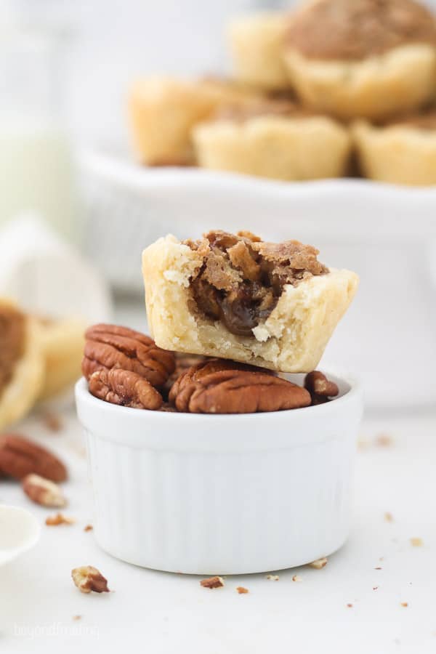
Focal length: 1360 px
[request] How long do you think the white ramekin is? Use metres.
[reply] 0.060 m.
[request] Estimate depth: the ramekin rim. Use metres.
[reply] 0.309 m.
[request] The pecan crumb seen at [43, 491] from the ramekin rim seen at [227, 416], distance? Use metres.
[reply] 0.084 m.
[request] The ramekin rim vs the pecan half seen at [234, 391]: which is larger in real life?
[reply] The ramekin rim.
[request] Estimate the pecan crumb seen at [43, 491]'s real width, not how big it looks in the image. Use metres.
[reply] 0.007 m.
